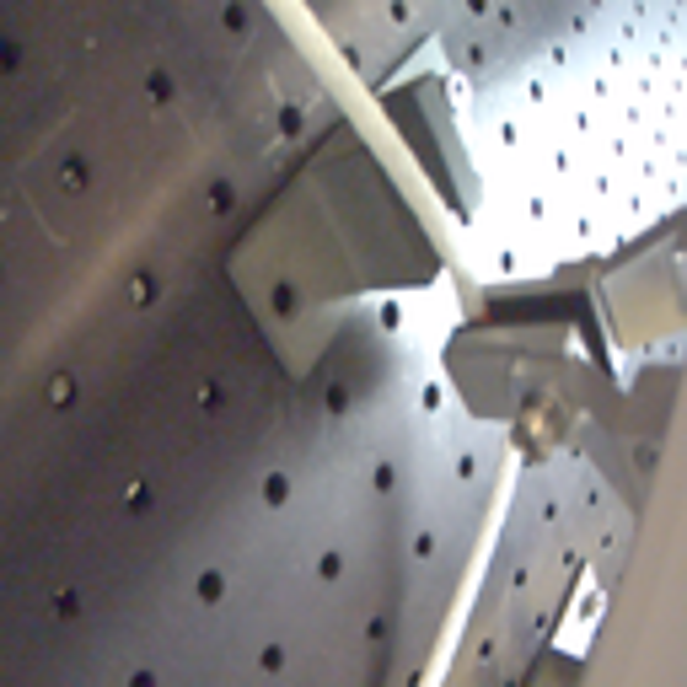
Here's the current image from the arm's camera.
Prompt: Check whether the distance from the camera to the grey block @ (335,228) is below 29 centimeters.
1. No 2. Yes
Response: 2

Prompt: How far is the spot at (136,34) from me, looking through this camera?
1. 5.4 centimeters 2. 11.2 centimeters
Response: 2

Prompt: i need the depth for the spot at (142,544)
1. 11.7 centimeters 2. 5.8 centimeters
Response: 1

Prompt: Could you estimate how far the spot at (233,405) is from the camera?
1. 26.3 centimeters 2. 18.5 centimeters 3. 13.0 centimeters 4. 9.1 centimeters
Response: 3

